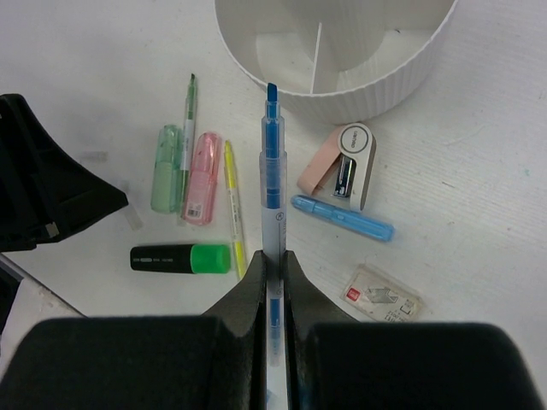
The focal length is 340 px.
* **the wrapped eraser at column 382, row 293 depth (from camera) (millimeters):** 253
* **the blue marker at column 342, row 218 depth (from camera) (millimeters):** 255
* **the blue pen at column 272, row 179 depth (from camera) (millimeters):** 124
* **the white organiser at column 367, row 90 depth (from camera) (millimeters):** 188
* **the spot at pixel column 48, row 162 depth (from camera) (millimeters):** 235
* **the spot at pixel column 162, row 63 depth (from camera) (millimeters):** 335
